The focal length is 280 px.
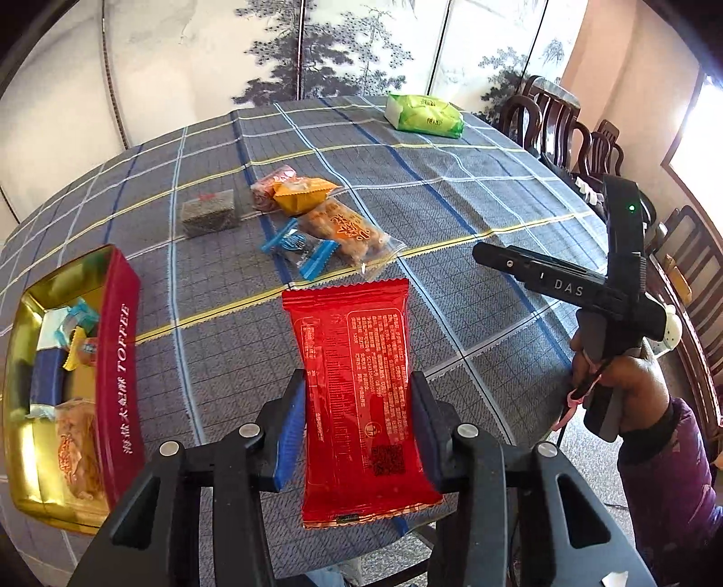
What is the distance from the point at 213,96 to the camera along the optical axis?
0.48 metres

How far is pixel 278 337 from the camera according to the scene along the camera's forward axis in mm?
202

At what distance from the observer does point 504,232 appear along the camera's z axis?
302 millimetres

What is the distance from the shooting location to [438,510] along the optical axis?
0.14m

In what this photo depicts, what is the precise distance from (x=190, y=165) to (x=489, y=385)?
46.7 centimetres

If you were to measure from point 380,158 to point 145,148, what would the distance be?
1.543 feet

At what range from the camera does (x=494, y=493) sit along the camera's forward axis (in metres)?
0.05

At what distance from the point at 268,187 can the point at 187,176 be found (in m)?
0.17

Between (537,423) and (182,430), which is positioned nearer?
(182,430)

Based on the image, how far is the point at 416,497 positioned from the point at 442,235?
0.25 metres

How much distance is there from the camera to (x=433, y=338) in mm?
215

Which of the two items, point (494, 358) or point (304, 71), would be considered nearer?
point (494, 358)

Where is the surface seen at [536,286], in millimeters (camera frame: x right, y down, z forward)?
(122, -14, 164)

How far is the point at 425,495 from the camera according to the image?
0.09 m

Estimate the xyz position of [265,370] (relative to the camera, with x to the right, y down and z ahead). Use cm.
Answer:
(-6.7, 4.5, 18.7)

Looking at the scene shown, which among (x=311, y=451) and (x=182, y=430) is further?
(x=182, y=430)

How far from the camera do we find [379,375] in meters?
0.11

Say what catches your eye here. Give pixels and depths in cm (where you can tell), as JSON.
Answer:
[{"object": "toffee tin", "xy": [119, 362]}, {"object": "green pack", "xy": [424, 114], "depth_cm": 40.1}, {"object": "painted folding screen", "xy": [317, 46]}, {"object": "red packet", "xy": [358, 396], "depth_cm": 10.8}]
